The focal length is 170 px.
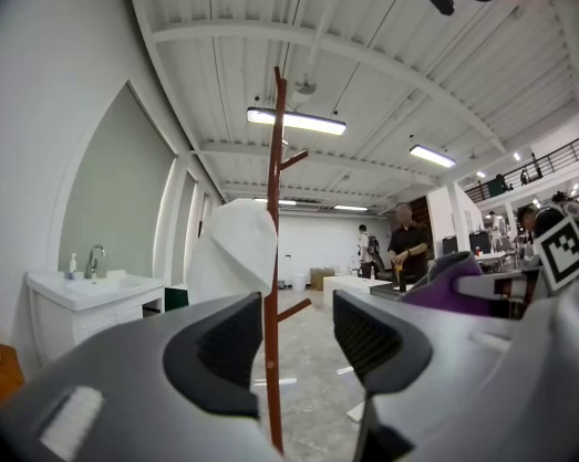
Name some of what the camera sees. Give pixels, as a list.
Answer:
- pole [275,295]

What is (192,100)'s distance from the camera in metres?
1.53

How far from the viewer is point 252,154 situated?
253.5 centimetres

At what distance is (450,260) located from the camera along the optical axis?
7.59 inches

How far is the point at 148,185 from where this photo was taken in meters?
1.71

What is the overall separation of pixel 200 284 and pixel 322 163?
2853 mm

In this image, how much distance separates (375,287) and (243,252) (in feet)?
4.99

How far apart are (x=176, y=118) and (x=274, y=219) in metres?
2.58

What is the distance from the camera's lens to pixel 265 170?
11.150 ft

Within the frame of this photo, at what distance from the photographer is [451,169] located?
2.89 meters

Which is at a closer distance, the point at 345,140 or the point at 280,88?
the point at 280,88

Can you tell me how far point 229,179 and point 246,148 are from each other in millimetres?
1466

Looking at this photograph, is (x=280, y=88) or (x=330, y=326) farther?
(x=330, y=326)

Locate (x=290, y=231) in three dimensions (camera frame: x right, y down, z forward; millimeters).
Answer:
(31, 18, 4786)

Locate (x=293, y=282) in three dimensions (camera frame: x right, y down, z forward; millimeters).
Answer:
(121, 1501, 4786)

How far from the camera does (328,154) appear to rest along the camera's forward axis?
274.1 centimetres

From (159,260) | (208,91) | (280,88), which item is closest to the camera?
(280,88)

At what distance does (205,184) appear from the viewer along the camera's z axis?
10.732 feet
